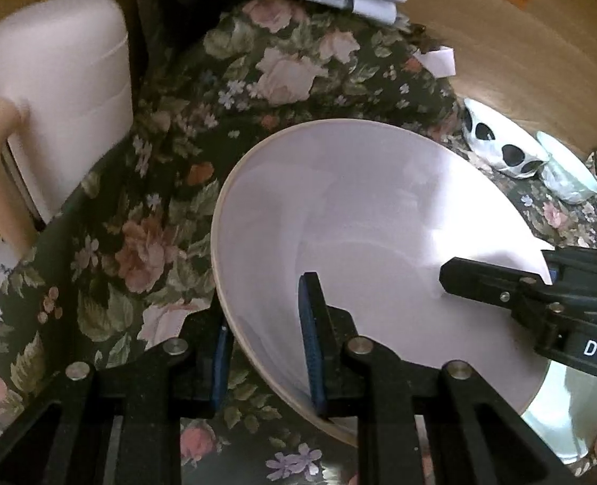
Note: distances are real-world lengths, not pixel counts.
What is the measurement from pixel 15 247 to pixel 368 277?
0.578ft

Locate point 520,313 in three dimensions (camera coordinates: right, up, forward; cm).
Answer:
(9.2, -3.2, 11.0)

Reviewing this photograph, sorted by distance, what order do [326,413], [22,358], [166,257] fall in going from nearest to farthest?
[326,413], [22,358], [166,257]

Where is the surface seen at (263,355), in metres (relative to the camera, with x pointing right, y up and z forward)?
(-0.010, -0.033, 0.091)

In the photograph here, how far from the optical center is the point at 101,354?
153 millimetres

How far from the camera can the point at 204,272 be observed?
18.5cm

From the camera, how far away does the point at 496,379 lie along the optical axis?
109 mm

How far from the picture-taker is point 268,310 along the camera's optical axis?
0.12 meters

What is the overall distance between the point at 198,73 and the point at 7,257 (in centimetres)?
19.9

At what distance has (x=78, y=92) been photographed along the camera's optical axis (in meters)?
0.11

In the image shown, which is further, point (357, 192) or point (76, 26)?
point (357, 192)

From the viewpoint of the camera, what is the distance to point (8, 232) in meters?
0.11

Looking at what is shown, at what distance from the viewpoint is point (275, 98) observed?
260mm

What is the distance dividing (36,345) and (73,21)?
0.14 m

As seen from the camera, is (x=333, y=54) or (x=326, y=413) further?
(x=333, y=54)

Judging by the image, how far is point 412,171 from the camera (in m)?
0.17

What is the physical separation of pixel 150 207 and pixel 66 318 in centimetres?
9.1

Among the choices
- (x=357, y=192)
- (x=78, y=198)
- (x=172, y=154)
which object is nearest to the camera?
(x=78, y=198)

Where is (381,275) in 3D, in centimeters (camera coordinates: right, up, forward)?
(4.1, -1.7, 16.0)

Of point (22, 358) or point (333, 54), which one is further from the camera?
point (333, 54)

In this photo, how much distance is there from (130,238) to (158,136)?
72 millimetres

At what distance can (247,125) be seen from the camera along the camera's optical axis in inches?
10.71

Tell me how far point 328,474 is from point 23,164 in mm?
225
